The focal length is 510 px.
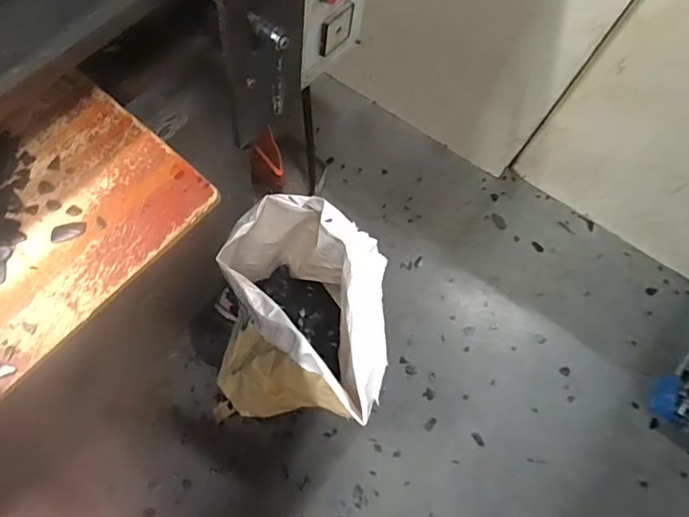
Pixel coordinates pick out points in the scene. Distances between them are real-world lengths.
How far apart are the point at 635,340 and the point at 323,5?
127.3 centimetres

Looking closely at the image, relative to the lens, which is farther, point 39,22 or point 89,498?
point 89,498

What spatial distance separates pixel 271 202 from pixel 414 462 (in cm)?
75.8

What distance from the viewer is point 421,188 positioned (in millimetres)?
1652

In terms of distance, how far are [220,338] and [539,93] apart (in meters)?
1.049

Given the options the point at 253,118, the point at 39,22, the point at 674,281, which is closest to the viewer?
the point at 39,22

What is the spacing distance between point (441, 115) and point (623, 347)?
81.4cm

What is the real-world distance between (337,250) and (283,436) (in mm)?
586

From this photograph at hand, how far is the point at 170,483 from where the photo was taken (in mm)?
1235

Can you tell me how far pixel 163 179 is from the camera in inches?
20.83

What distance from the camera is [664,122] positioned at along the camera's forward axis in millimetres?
1332

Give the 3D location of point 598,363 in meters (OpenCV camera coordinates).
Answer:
(0.637, 0.263, 1.465)

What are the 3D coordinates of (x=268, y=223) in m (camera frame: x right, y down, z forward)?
(-0.159, -0.073, 1.022)

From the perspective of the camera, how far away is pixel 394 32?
1482 millimetres

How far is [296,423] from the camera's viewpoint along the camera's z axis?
4.318 feet

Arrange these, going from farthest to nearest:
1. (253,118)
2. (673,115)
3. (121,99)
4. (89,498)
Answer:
1. (673,115)
2. (89,498)
3. (253,118)
4. (121,99)

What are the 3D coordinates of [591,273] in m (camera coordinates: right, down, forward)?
(0.669, 0.035, 1.559)

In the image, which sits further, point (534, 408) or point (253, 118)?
point (534, 408)

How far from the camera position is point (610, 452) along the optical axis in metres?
1.401

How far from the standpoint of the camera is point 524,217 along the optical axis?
1.629 meters

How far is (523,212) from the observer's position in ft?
5.368

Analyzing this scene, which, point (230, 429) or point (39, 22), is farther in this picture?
point (230, 429)

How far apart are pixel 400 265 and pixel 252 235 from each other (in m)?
0.585
